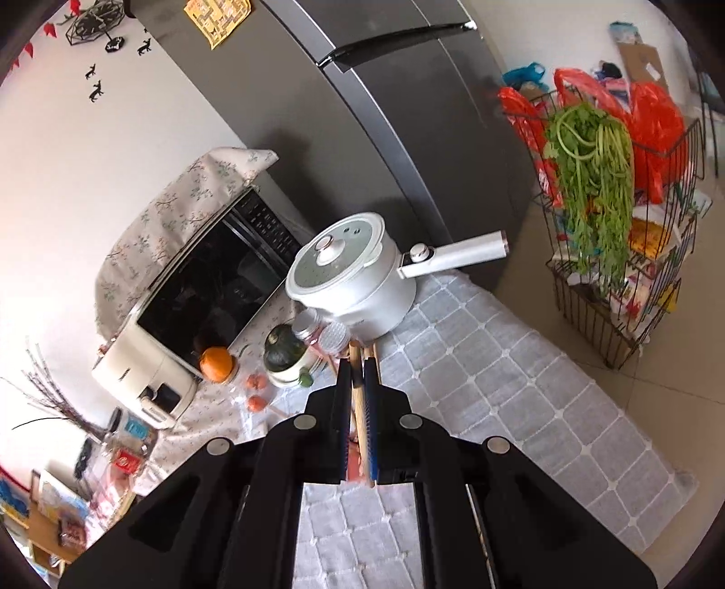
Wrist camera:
Looking through the camera, point 392,492 is about 349 millimeters away.
Point 392,492 and point 512,332 are 321 millimeters apart.
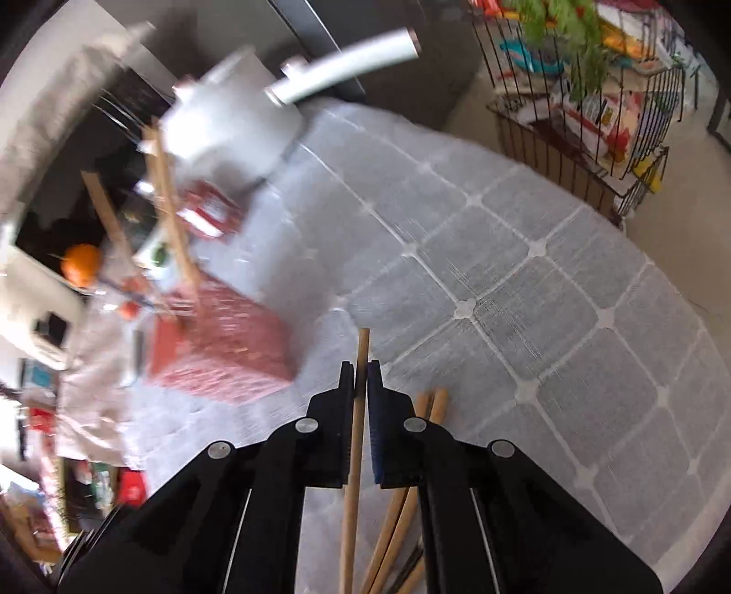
Looking through the camera, point 499,256 is about 186 millimeters away.
Point 513,136 and point 131,237 are 710 millimeters apart.
